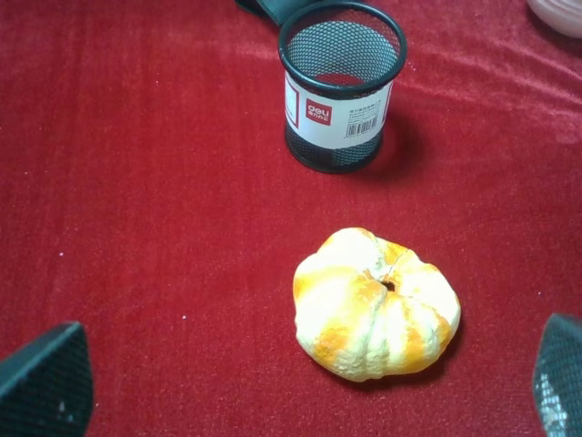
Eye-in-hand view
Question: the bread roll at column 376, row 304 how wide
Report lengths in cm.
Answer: roughly 10.6 cm

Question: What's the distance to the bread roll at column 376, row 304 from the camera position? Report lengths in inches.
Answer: Maybe 13.4 in.

